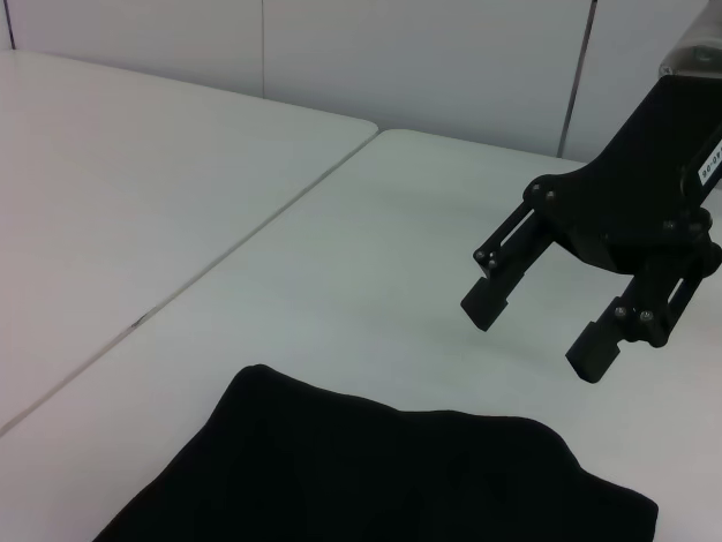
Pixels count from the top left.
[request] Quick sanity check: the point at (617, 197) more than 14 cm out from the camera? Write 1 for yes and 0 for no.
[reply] 1
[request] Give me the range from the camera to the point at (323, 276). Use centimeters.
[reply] 54.7
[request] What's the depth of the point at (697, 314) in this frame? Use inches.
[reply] 21.1
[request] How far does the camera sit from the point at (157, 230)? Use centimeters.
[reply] 59.4
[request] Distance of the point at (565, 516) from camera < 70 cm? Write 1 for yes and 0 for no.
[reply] 1
